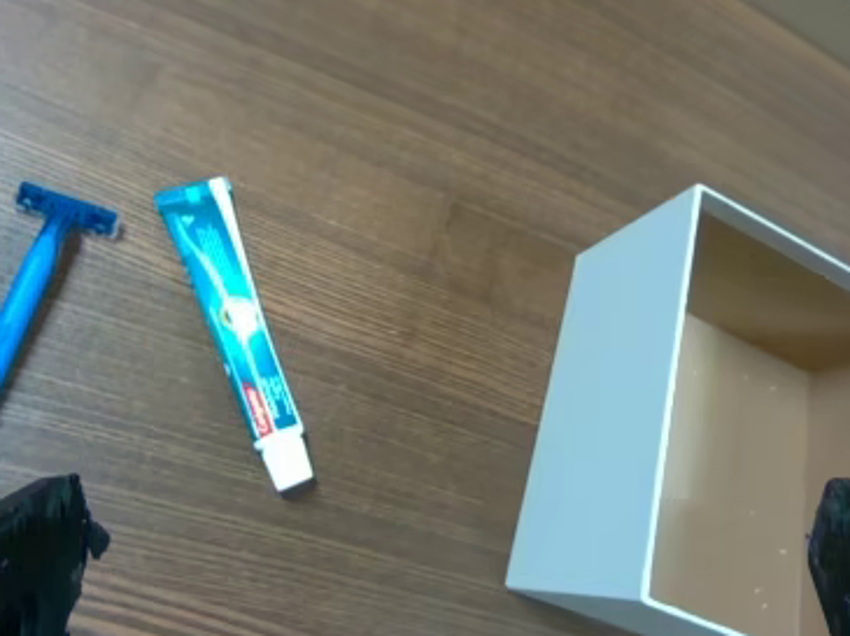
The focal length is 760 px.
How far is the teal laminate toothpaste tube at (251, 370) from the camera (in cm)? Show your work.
True span ≈ 14.5 cm
Opposite edges: (190, 184), (291, 489)
Span in pixels = √((291 − 190)² + (489 − 184)²) = 321 px
Distance from the camera = focal length × true span ÷ span in pixels = 760 × 14.5 ÷ 321 = 34.3 cm
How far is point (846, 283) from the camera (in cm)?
38.6
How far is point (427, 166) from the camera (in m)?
0.415
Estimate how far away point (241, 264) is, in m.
0.337
